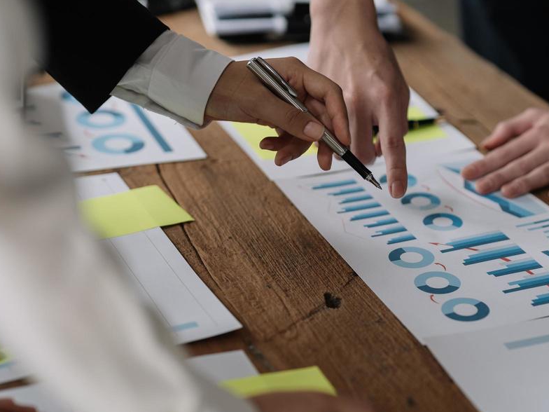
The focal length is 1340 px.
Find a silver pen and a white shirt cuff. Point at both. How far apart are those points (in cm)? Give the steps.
Silver pen: pixel (296, 103), depth ≈ 102.0 cm
White shirt cuff: pixel (174, 78), depth ≈ 101.1 cm
Gap in the image plane ≈ 9.4 cm
Depth gap = 102.0 − 101.1 = 0.9 cm
Distance = √(gap in the image plane² + depth gap²) = √(9.4² + 0.9²) = 9.4 cm
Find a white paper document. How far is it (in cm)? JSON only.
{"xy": [462, 251], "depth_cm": 98.7}
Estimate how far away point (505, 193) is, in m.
1.064
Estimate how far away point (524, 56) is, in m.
1.465
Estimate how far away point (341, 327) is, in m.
0.897
